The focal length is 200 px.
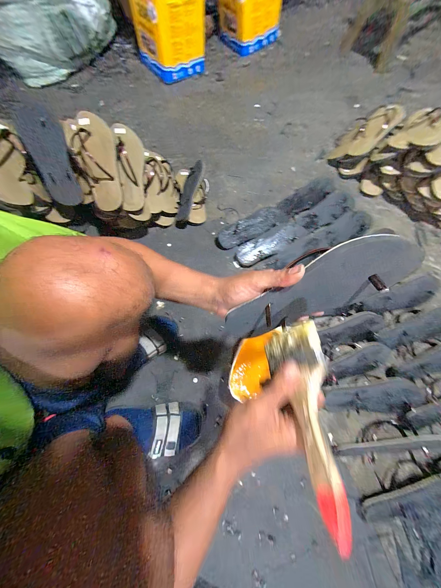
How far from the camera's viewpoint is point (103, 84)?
93.3cm

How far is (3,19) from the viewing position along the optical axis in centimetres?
74.4

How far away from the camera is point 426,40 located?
1.07 m

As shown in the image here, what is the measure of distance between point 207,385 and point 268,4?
1.74 m

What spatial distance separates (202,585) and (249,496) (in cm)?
19.4

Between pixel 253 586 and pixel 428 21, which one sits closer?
pixel 253 586

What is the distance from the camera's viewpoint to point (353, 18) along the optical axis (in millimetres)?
1039

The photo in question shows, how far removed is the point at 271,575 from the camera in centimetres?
42.2

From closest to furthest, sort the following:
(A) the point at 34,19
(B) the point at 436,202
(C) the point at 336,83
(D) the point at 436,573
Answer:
(D) the point at 436,573 → (B) the point at 436,202 → (A) the point at 34,19 → (C) the point at 336,83

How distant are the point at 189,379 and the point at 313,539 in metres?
0.45

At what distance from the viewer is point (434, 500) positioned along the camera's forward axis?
0.47 m

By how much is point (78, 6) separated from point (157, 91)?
1.131 ft

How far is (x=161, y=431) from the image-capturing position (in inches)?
18.45

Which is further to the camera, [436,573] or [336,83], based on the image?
[336,83]

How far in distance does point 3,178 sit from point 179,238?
1.459 feet

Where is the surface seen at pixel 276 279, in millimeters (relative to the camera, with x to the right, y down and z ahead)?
(67, -17, 235)

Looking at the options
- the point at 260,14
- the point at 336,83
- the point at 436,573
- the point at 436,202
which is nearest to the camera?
the point at 436,573

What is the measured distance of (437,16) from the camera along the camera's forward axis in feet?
3.29

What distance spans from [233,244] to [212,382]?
1.435 ft

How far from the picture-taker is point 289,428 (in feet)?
0.65

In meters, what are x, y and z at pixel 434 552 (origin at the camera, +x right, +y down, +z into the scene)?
(0.469, 0.565, 0.432)

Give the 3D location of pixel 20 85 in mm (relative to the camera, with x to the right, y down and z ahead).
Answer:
(-927, -966, 913)

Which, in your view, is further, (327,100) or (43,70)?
(327,100)
